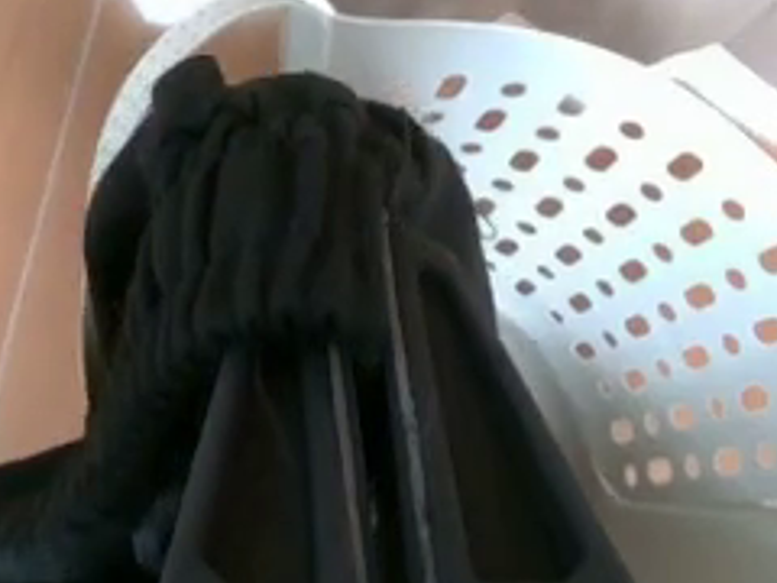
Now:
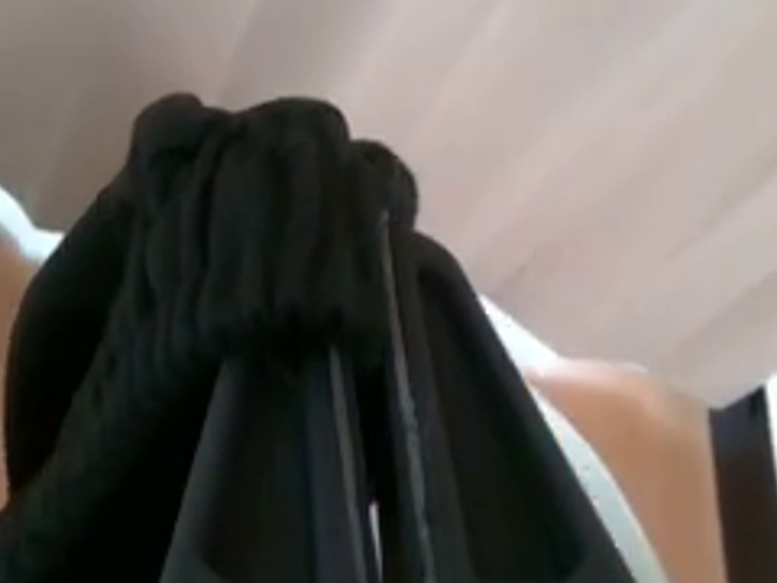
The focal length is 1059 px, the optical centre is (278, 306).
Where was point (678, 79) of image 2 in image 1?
out of view
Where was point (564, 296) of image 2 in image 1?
out of view
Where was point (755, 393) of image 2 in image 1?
out of view
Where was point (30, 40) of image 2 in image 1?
out of view
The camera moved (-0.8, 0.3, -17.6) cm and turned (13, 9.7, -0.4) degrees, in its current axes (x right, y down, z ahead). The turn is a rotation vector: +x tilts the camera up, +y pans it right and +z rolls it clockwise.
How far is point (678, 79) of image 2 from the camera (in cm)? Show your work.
In image 1: out of view, so can't triangulate
Depth ≈ 79.2 cm
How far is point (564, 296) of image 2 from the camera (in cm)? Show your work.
In image 1: out of view, so can't triangulate
Depth ≈ 105.7 cm
